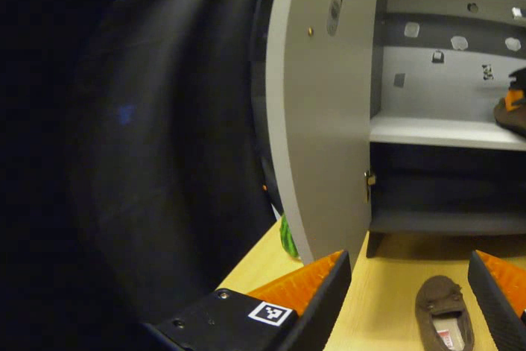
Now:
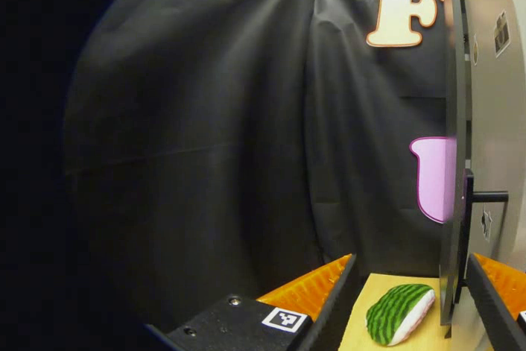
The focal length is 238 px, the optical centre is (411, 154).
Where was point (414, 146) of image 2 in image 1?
hidden
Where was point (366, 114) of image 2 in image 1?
hidden
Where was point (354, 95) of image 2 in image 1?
hidden
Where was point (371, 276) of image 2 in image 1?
hidden
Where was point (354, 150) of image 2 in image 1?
hidden
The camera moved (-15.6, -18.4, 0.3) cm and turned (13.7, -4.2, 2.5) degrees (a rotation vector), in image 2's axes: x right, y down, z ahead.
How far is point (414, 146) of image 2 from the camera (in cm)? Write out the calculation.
Match in image 1: hidden, so can't triangulate
Depth ≈ 68.8 cm
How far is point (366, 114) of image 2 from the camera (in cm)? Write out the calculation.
Match in image 1: hidden, so can't triangulate
Depth ≈ 67.7 cm
